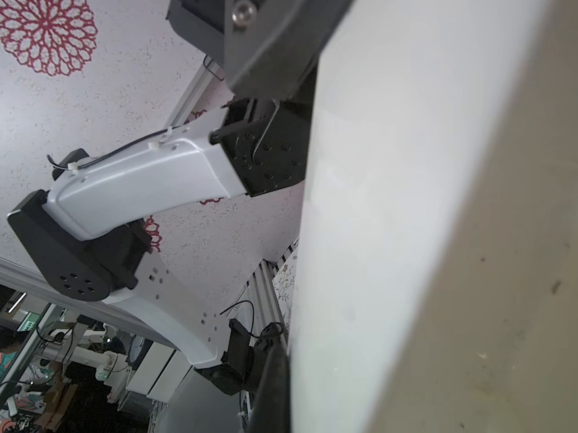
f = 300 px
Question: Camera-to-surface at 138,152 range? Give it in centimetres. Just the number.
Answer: 27.6

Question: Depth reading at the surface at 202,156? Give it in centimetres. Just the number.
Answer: 25.1

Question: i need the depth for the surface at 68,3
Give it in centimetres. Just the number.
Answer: 53.3

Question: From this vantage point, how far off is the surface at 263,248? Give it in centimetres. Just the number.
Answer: 82.6

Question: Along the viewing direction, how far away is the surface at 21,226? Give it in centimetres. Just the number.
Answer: 30.1

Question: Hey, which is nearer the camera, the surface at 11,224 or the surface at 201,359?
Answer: surface at 11,224

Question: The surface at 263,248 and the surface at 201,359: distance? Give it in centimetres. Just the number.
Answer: 39.3

